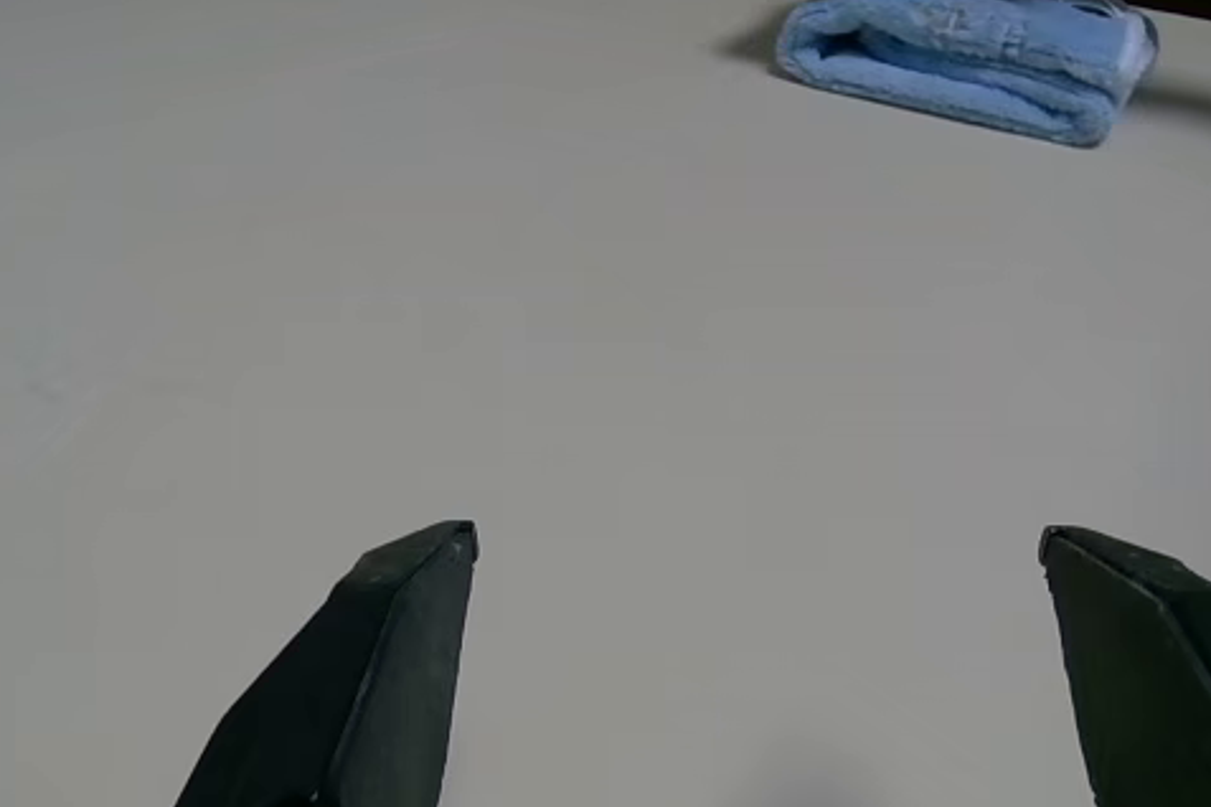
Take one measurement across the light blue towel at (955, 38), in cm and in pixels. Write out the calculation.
Actual span ≈ 17.5 cm
Endpoints: (802, 4), (1139, 80)
Span in pixels = √((1139 − 802)² + (80 − 4)²) = 345 px
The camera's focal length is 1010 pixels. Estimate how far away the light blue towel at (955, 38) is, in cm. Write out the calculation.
Depth = focal length × actual span ÷ span in pixels = 1010 × 17.5 ÷ 345 = 51.2 cm
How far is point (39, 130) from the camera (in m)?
0.44
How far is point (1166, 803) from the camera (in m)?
0.09
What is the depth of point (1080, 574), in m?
0.11
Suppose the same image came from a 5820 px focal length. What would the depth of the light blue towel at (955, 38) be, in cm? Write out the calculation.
Depth = focal length × actual span ÷ span in pixels = 5820 × 17.5 ÷ 345 = 295.2 cm
